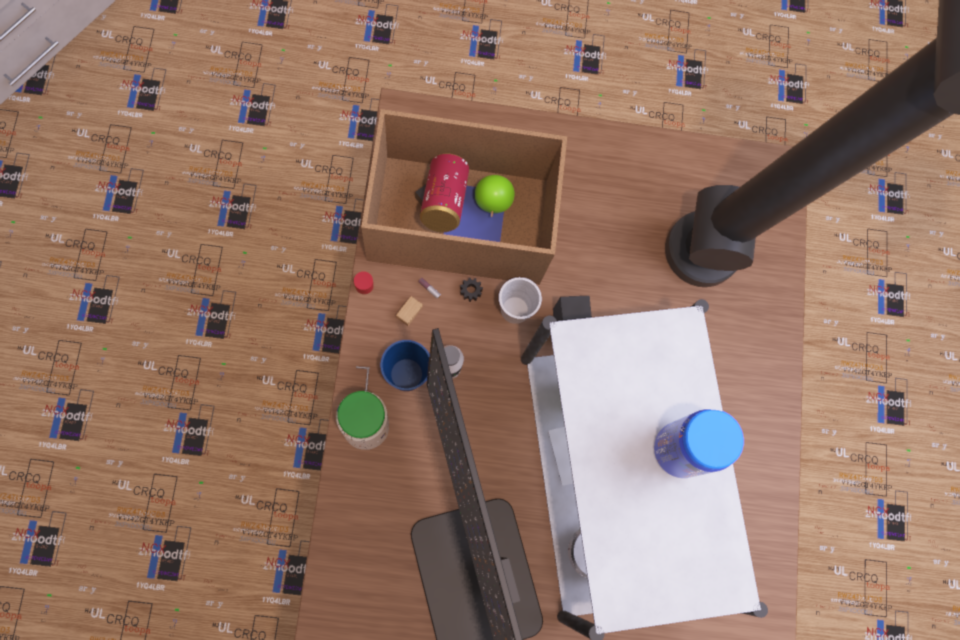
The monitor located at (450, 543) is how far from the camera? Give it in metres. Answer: Approximately 1.41 metres.
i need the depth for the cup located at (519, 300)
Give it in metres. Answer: Approximately 1.52 metres.
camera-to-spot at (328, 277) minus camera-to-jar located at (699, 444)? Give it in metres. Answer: Approximately 1.23 metres.
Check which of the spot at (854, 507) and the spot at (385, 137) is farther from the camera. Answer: The spot at (854, 507).
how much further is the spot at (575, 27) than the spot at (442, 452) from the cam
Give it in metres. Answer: Approximately 1.09 metres.
